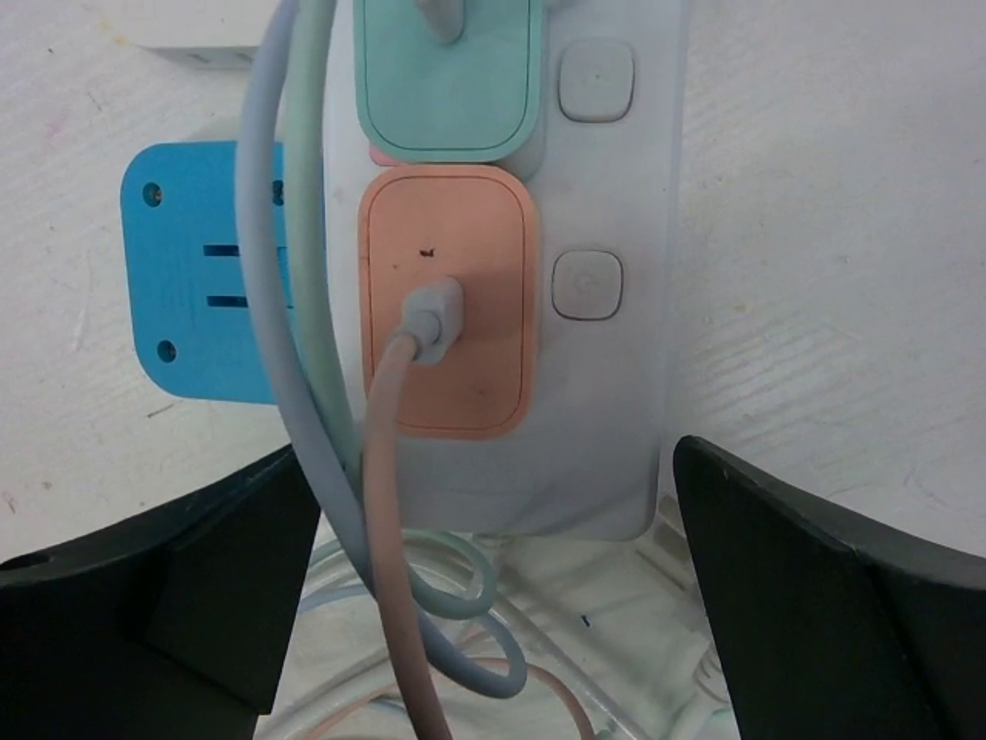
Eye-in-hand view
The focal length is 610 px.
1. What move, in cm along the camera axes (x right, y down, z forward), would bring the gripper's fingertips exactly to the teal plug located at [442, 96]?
(-1.0, -6.9, -4.1)
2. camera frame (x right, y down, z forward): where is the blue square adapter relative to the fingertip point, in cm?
(-7.9, -3.0, 0.6)
